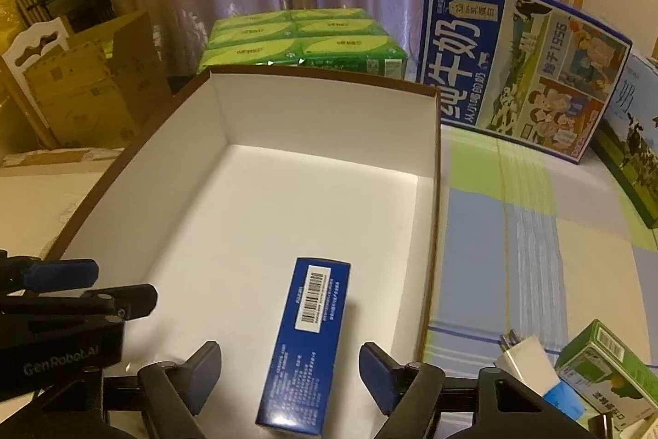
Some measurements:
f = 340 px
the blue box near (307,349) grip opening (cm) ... 3.7
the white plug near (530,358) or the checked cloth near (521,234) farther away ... checked cloth
